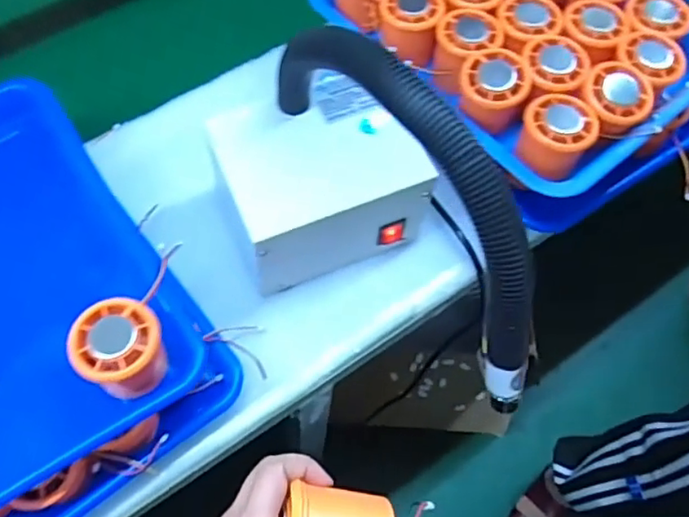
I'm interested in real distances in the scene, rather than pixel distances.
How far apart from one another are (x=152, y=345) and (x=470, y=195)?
22.6 cm

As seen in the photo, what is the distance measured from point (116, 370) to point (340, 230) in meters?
0.208

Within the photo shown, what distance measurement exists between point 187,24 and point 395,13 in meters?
0.309

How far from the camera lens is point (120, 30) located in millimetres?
706

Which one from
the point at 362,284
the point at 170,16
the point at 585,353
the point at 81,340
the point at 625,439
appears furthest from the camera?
the point at 585,353

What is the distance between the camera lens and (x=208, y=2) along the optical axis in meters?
0.740

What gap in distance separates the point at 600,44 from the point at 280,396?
0.410 m

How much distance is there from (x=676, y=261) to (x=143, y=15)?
1175mm

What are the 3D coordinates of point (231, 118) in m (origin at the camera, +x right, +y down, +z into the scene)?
(-0.093, -0.114, 0.497)

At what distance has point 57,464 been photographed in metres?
0.398

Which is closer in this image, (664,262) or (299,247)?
(299,247)

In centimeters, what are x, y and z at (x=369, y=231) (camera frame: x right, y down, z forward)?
(2.2, -2.3, 53.1)

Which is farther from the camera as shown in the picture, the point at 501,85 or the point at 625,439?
the point at 625,439

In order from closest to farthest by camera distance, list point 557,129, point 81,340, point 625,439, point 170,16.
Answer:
1. point 81,340
2. point 557,129
3. point 170,16
4. point 625,439

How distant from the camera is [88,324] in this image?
400 millimetres

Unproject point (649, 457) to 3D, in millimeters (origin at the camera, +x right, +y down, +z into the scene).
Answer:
(416, 272, 857)

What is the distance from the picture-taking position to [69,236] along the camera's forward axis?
48.9 cm

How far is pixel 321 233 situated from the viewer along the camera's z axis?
1.633 feet

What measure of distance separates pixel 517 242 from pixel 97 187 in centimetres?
34.7

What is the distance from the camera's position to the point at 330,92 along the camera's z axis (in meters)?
0.515

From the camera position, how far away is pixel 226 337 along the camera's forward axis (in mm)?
514

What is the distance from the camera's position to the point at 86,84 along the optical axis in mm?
712
